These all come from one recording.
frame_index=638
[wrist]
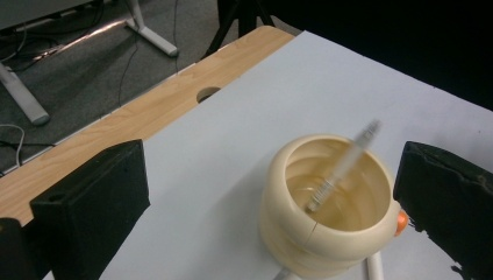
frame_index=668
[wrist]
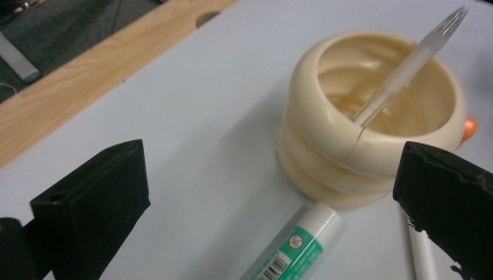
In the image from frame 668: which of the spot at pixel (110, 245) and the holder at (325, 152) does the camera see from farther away the holder at (325, 152)
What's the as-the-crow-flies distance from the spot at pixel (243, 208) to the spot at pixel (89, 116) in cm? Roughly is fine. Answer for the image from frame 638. 118 centimeters
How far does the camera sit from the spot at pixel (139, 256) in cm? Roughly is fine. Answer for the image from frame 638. 24 centimeters
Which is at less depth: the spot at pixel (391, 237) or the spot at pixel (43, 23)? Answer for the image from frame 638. the spot at pixel (391, 237)
